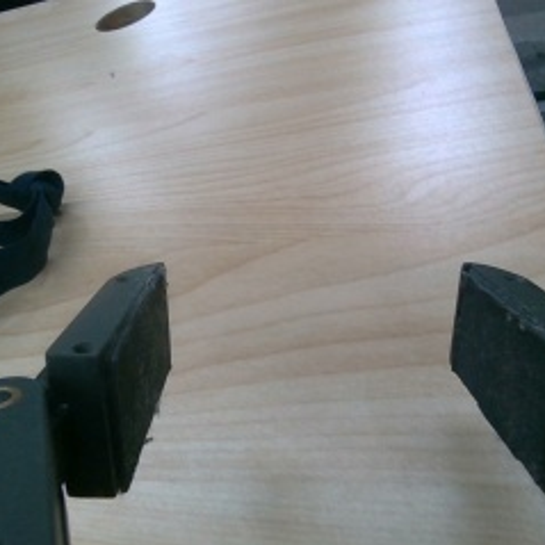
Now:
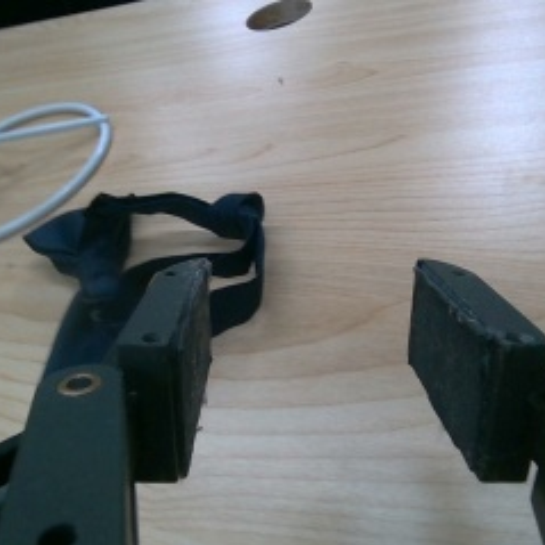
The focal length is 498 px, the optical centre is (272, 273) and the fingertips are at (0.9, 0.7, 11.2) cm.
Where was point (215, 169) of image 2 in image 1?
[39, 157]
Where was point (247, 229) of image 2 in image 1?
[30, 200]
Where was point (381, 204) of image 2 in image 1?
[173, 172]
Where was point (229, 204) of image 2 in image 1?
[24, 181]
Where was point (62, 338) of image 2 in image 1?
out of view
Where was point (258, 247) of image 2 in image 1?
[39, 215]
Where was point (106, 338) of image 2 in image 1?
out of view
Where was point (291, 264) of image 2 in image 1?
[86, 232]
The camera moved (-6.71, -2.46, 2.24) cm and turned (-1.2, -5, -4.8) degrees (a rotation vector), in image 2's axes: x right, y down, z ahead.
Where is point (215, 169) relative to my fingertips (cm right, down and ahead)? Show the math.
Same point in image 1: (39, 157)
Lens distortion: small
Corrected for the turn = (39, 157) rotated by (1.2, 5, 4.8) degrees = (99, 133)
Shift in x = 99 - 215 = -116 px
Pixels from centre = 99 - 272 = -173 px
Depth = (focal length * move right - pixels from centre * move ahead) / shift = (498 * (-6.71) - (-173) * 2.24) / (-116) = (-3341.58 - (-387.52)) / (-116) = -2954.06 / (-116) = 25.5 cm
Right of the camera = (x - centre x) * depth / focal length = (215 - 272) * 25.5 / 498 = -2.9 cm
Down from the camera = (y - centre y) * depth / focal length = (169 - 273) * 25.5 / 498 = -5.3 cm
Offset = (right, down, depth) - fingertips = (-2.9, -5.3, 25.5) - (0.9, 0.7, 11.2) = (-3.8, -6.0, 14.3) cm
Between the fingers? no
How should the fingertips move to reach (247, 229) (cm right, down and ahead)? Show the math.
Same point in image 1: (30, 200)
Lens distortion: small
Corrected for the turn = (30, 200) rotated by (1.2, 5, 4.8) degrees = (88, 175)
Shift in x = 88 - 247 = -159 px
Pixels from centre = 88 - 272 = -184 px
Depth = (focal length * move right - pixels from centre * move ahead) / shift = (498 * (-6.71) - (-184) * 2.24) / (-159) = (-3341.58 - (-412.16)) / (-159) = -2929.42 / (-159) = 18.4 cm
Right of the camera = (x - centre x) * depth / focal length = (247 - 272) * 18.4 / 498 = -0.9 cm
Down from the camera = (y - centre y) * depth / focal length = (229 - 273) * 18.4 / 498 = -1.6 cm
Offset = (right, down, depth) - fingertips = (-0.9, -1.6, 18.4) - (0.9, 0.7, 11.2) = (-1.8, -2.3, 7.2) cm
Between the fingers? no
